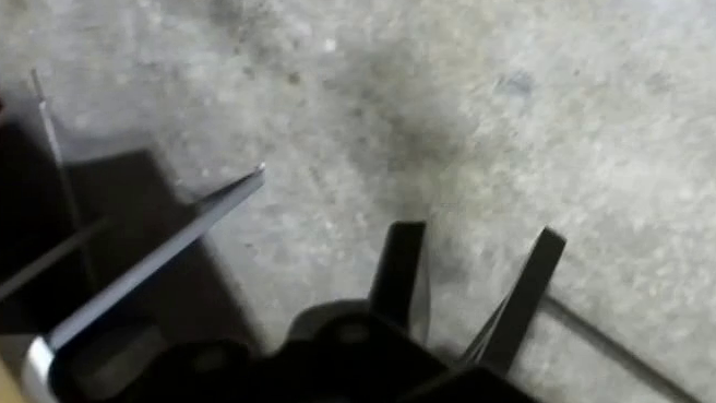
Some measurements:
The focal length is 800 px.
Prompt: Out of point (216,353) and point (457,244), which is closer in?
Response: point (216,353)

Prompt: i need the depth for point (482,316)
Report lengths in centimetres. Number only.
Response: 109

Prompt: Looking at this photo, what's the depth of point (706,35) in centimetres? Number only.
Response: 73

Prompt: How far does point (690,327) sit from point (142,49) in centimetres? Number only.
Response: 81

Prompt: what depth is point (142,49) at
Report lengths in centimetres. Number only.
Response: 115

